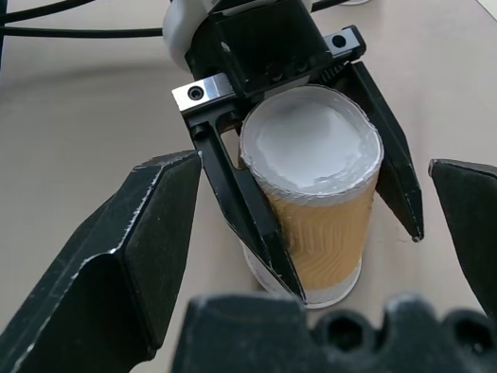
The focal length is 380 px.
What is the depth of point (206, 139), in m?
0.139
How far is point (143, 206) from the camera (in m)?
0.065
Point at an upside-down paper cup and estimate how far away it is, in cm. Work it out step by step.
Location: (310, 192)
Edges: (275, 212), (380, 166)
Span in the image = sqrt((380 - 275)^2 + (212 - 166)^2) = 115 px
True span: about 4.0 cm
Depth = focal length * true span / span in the image = 380 * 4.0 / 115 = 13.2 cm
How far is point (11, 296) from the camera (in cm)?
17.7
